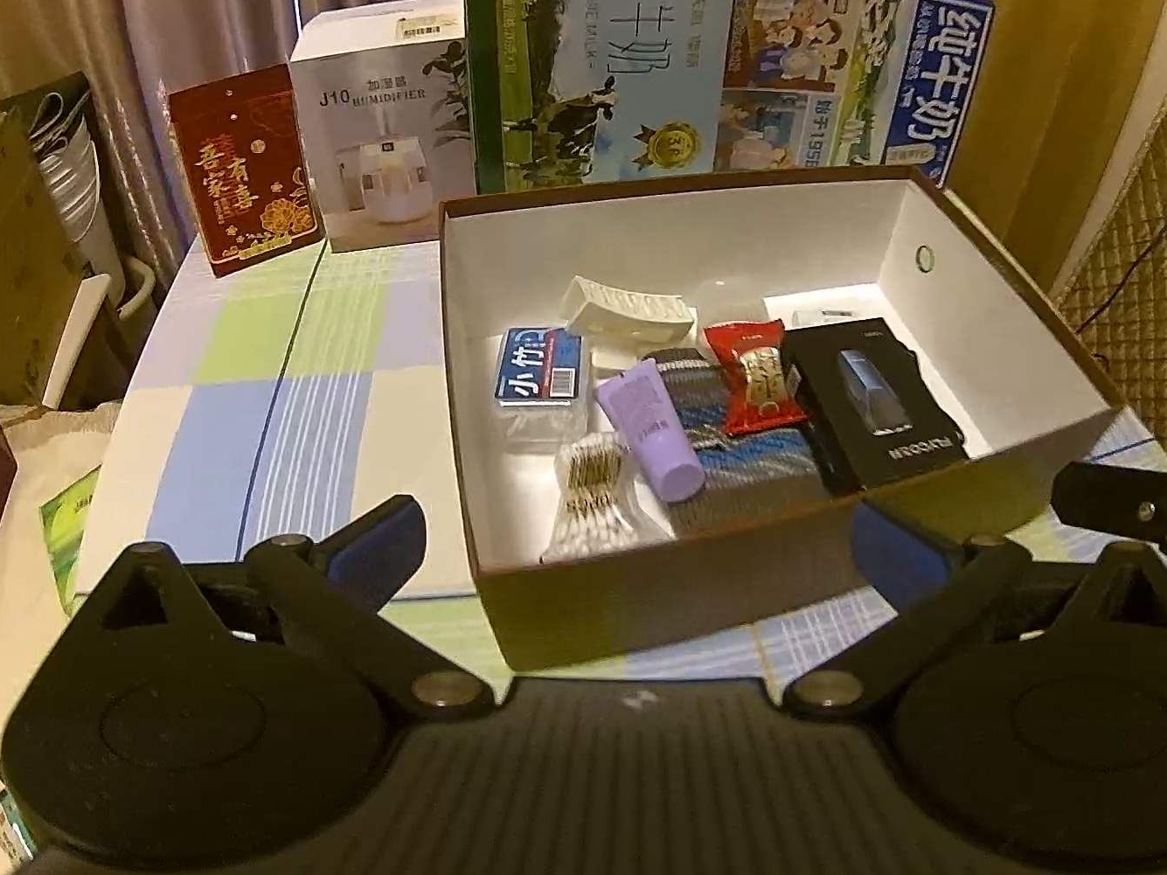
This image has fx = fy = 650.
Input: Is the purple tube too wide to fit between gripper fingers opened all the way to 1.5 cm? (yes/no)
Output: Yes
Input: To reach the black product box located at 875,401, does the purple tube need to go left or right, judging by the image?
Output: Right
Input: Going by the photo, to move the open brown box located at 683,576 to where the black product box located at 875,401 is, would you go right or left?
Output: Right
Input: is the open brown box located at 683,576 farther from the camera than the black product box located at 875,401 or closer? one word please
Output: Closer
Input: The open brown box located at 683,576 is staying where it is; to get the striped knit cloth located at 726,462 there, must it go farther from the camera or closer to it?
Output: Closer
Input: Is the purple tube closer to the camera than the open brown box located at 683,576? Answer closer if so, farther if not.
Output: Farther
